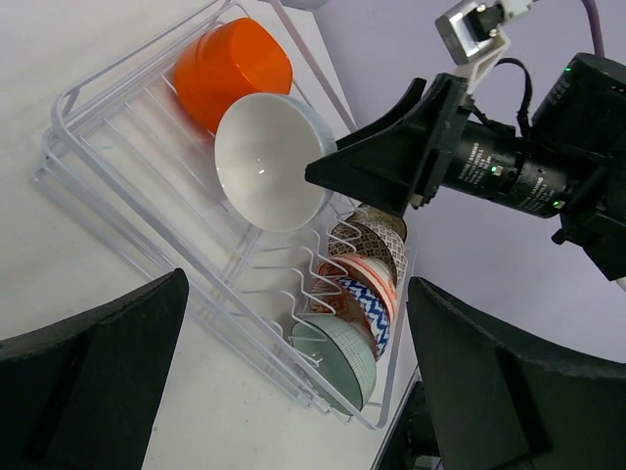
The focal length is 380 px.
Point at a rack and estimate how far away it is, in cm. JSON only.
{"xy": [124, 157], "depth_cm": 35.8}
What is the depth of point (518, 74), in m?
0.63
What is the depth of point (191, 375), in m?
0.36
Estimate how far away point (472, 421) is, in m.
0.09
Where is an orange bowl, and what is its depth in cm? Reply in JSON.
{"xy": [236, 61], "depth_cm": 36.2}
